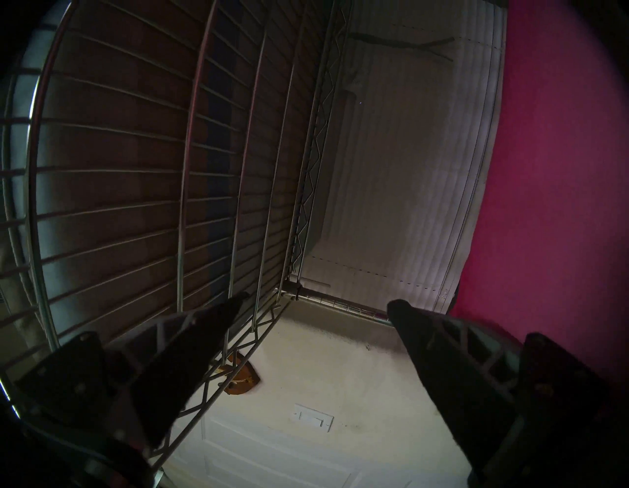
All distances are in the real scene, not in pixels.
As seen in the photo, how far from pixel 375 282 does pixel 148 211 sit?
0.564 metres

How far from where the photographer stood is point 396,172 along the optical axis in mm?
538

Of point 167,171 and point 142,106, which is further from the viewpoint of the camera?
point 167,171

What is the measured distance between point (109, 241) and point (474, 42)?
2.317 ft

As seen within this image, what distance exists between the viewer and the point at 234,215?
0.760 ft

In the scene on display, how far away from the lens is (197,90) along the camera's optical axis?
0.141 metres

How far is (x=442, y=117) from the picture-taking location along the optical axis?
1.578ft

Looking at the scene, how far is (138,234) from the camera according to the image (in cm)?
13.3

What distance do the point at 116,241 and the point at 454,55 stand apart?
2.165 feet

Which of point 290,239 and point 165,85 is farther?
point 290,239

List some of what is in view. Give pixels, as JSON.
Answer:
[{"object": "cushion", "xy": [561, 169]}]

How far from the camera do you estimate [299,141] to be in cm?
35.0

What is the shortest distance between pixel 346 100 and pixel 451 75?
0.237 m

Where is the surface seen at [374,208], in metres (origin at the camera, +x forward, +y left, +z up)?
(0.572, -0.149, 0.082)

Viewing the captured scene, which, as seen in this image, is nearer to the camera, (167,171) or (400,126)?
(167,171)

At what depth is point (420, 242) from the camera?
56.6cm

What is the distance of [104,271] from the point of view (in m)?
0.115

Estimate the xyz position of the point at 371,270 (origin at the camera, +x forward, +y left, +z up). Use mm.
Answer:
(615, -154, -72)
